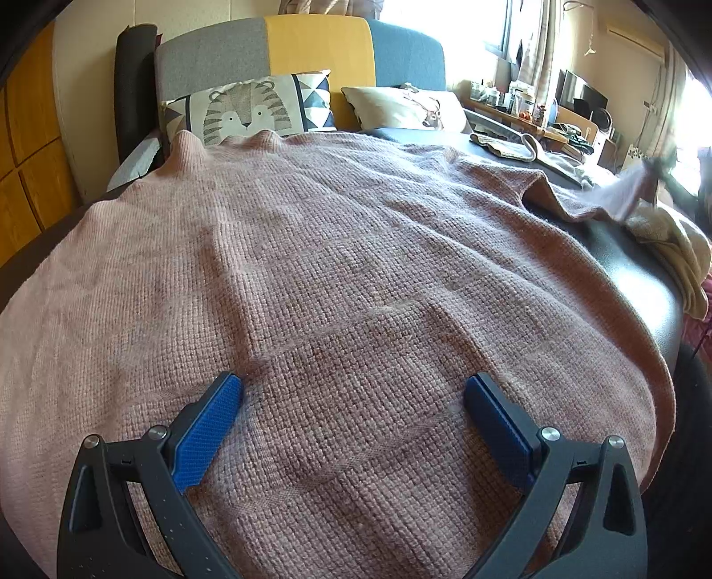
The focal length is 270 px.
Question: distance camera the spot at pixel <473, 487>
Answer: Around 8.0cm.

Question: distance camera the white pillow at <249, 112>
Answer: Around 58.4cm.

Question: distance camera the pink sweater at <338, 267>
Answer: Around 16.2cm.

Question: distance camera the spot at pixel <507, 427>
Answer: Around 7.2cm.

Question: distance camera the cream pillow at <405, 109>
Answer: Around 72.2cm.

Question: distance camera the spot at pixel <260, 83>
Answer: Around 56.8cm.

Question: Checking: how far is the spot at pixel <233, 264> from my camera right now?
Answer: Around 16.1cm.

